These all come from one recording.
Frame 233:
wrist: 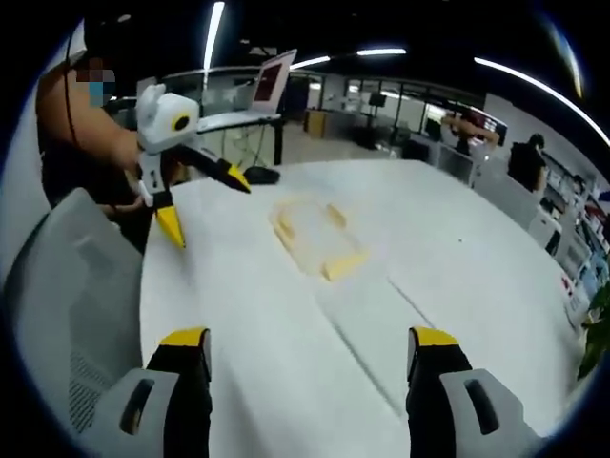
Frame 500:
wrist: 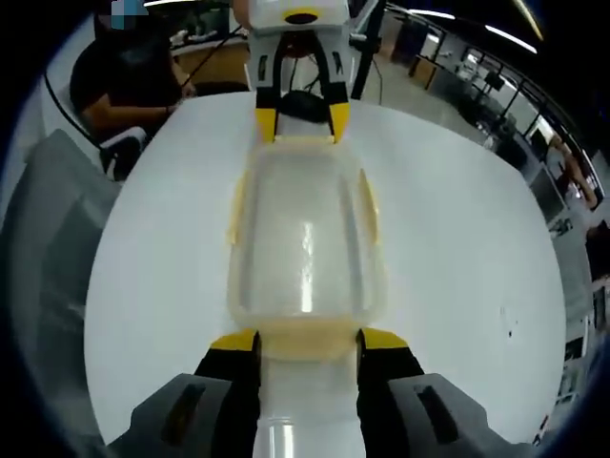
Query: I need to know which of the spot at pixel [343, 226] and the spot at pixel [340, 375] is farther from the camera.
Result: The spot at pixel [343, 226].
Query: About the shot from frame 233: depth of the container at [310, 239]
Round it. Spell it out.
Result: Thirty-three centimetres.
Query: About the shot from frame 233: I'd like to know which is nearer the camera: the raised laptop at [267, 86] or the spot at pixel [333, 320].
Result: The spot at pixel [333, 320].
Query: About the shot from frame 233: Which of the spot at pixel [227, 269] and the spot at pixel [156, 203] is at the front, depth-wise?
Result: The spot at pixel [156, 203].
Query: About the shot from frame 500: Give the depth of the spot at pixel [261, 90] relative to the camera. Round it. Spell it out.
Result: Fifteen centimetres.
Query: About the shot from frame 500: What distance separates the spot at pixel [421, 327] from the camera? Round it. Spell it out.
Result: Seventeen centimetres.
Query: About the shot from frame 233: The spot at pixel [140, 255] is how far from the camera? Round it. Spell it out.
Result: Twenty-six centimetres.
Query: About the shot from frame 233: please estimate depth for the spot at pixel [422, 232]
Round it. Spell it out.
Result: Thirty-eight centimetres.
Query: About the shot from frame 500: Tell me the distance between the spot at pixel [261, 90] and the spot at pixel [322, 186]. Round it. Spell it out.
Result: Twelve centimetres.
